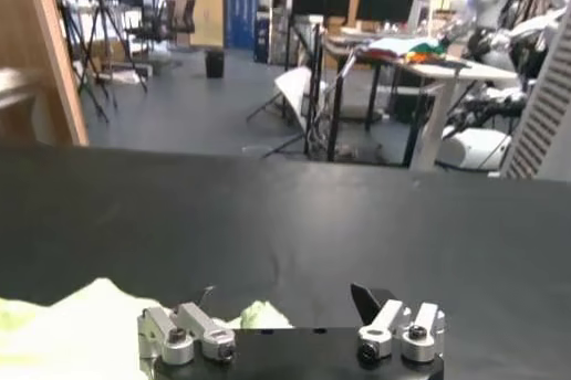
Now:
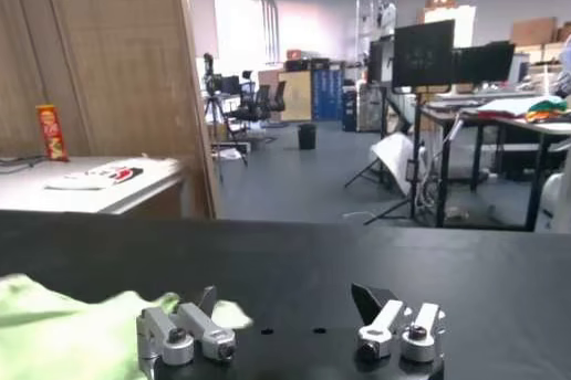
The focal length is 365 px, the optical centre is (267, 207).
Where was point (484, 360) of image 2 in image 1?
[248, 294]
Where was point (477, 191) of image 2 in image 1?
[370, 131]
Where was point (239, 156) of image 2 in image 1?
[138, 80]
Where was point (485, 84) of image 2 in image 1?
[387, 24]
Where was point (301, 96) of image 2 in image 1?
[213, 19]
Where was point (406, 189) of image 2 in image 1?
[304, 125]
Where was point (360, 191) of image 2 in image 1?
[262, 125]
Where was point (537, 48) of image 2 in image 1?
out of view
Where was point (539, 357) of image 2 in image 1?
[304, 288]
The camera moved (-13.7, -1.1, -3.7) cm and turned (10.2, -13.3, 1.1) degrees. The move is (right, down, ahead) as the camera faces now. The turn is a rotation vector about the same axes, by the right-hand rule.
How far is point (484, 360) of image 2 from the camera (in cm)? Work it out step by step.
Match in image 1: (248, 294)
Lens distortion: small
Without the rotation = (248, 294) rotated by (-10.2, 13.3, -1.1) degrees = (338, 368)
Shift in x = 338 - 484 = -146 px
Pixels from centre = 338 - 267 = 71 px
Depth = (focal length · move right - pixels from centre · move ahead) / shift = (365 · (-13.7) - 71 · (-3.7)) / (-146) = (-5000.5 - (-262.7)) / (-146) = -4737.8 / (-146) = 32.5 cm
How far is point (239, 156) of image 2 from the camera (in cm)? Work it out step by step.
Match in image 1: (138, 80)
Lens distortion: small
Without the rotation = (138, 80) rotated by (-10.2, 13.3, -1.1) degrees = (230, 155)
Shift in x = 230 - 239 = -9 px, too small to triangulate
Depth ≈ 502.1 cm
